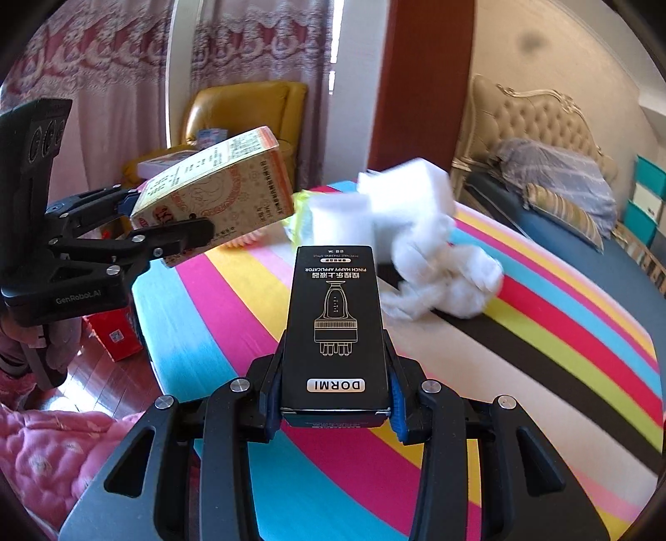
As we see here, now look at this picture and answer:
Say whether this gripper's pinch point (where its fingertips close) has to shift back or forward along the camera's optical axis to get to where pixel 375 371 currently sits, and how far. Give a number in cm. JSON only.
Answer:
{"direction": "back", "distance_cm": 4.3}

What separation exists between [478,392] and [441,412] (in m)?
0.15

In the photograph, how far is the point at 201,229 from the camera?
136mm

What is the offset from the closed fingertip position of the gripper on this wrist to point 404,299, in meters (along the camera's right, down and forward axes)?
(0.059, -0.016, 0.087)

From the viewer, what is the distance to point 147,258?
0.11 meters

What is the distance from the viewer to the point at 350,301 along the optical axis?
10.7 cm

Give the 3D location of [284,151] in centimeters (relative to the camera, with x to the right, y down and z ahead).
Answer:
(-26.3, -63.7, 120.4)

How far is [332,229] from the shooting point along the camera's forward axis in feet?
0.71

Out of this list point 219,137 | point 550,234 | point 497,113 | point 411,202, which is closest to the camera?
point 411,202

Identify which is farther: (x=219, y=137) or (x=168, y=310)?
(x=219, y=137)

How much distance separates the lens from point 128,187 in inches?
38.91

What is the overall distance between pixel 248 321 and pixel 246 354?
36 mm

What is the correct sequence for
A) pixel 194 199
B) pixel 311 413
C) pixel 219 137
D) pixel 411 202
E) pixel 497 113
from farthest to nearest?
pixel 497 113, pixel 219 137, pixel 411 202, pixel 194 199, pixel 311 413

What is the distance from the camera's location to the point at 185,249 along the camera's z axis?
0.14 meters

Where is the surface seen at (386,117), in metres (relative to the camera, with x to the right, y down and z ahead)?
(0.150, -0.464, 0.646)

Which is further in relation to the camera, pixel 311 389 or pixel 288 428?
pixel 288 428

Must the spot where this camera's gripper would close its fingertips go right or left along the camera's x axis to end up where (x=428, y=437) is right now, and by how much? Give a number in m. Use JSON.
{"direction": "right", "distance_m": 0.027}

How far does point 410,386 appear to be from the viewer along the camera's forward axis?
0.256 ft

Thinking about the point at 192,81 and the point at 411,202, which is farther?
the point at 192,81

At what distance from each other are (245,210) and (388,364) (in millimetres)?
117

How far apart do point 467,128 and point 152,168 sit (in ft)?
6.63

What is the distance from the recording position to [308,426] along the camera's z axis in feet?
0.28

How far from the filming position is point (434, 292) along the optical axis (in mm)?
212

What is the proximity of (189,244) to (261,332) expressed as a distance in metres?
0.10

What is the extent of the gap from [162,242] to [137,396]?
1008mm

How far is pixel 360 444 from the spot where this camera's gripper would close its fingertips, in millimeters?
76

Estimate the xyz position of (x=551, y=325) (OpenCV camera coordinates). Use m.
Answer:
(0.268, 0.063, 0.230)
